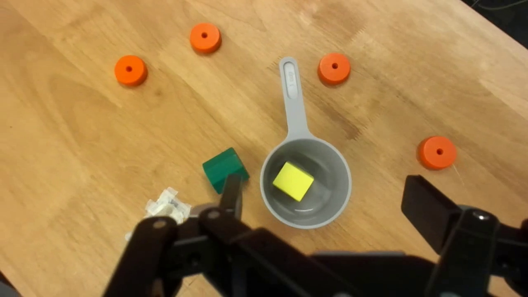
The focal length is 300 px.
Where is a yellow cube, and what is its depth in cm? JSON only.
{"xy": [293, 181], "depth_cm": 30.8}
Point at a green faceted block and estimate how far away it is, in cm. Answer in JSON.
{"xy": [224, 166], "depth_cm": 30.8}
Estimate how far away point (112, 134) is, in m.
0.354
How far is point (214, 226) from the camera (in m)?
0.108
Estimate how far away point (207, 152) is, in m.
0.348
